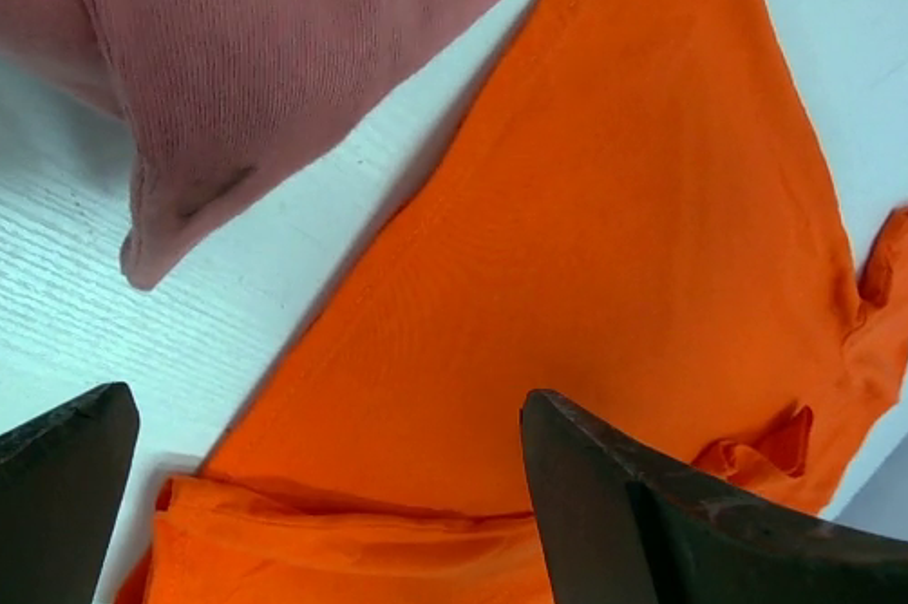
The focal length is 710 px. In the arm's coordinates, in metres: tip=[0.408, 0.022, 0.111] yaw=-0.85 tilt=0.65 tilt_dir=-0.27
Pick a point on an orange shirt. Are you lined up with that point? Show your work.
Orange shirt: pixel (623, 239)
Going straight down, the gripper lands at: (173, 247)
Offset right in the picture: about 0.206 m
Offset up in the picture: about -0.045 m
Picture right, in the arm's axes = (cos(yaw), sin(yaw)) = (cos(-0.85), sin(-0.85)) = (0.660, -0.751)
Picture up, in the arm's axes = (-sin(yaw), cos(yaw)) = (0.751, 0.660)
Move = offset right * picture right + offset up * picture up = 0.206 * (0.660, -0.751) + (-0.045) * (0.751, 0.660) = (0.102, -0.184) m
Target = tip + move = (0.408, 0.022) + (0.102, -0.184) = (0.510, -0.162) m
Length of the move = sqrt(0.102^2 + (-0.184)^2) = 0.210 m
Lined up (within 0.02 m)? 0.210 >= 0.02, so no
